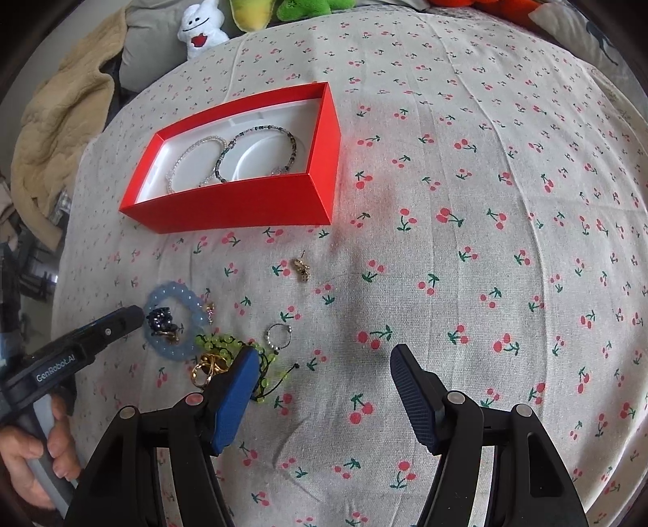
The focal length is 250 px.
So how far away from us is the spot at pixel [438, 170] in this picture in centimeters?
15.3 centimetres
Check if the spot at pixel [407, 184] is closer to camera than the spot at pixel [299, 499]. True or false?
False
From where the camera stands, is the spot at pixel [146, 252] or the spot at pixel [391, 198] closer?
The spot at pixel [391, 198]
